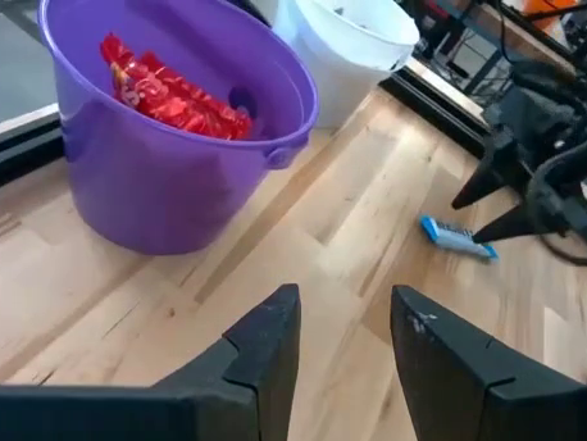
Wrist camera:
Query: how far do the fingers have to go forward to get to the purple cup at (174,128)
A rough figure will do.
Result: about 9 centimetres
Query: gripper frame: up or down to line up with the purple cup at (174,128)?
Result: up
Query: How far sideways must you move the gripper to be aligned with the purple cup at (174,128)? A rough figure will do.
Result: 7 centimetres to the left
